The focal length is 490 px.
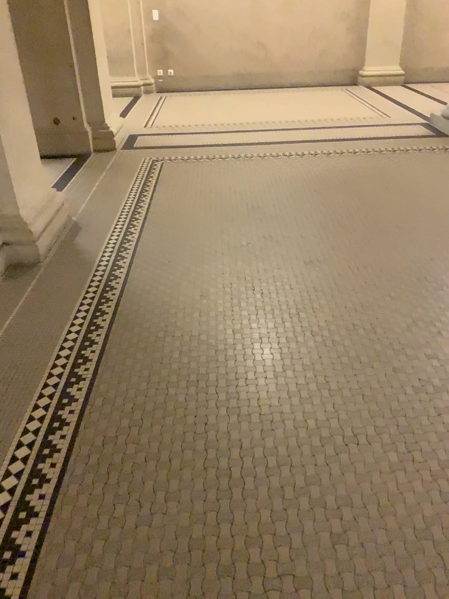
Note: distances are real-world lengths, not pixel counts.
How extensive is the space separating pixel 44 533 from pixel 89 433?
382mm

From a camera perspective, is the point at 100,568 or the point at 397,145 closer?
the point at 100,568

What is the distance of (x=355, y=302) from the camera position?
2.44 metres

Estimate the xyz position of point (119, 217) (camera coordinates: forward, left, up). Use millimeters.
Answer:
(3498, 737, 533)

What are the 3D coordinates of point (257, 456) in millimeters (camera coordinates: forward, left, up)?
(1628, -111, -537)

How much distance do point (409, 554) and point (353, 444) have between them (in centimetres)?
39

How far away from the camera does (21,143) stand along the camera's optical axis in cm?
283

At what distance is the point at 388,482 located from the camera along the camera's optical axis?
1.52 meters

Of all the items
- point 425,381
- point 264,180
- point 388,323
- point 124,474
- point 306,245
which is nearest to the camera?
point 124,474

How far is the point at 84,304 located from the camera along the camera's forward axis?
2504mm

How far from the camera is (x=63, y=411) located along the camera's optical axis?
184 cm

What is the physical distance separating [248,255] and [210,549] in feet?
5.99

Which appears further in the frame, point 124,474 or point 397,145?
point 397,145

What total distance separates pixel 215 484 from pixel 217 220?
2.16 m

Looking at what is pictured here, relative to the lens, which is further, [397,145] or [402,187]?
[397,145]

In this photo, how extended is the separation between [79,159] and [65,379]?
138 inches

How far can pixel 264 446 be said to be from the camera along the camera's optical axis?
1.66m

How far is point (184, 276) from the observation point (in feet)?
8.94

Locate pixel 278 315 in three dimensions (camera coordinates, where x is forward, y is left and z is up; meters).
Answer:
(2.35, -0.26, -0.11)

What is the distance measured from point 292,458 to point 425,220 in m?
2.24

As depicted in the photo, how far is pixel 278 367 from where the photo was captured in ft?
6.63

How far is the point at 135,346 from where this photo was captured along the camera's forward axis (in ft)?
7.15

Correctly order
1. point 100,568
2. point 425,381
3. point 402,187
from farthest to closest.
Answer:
1. point 402,187
2. point 425,381
3. point 100,568
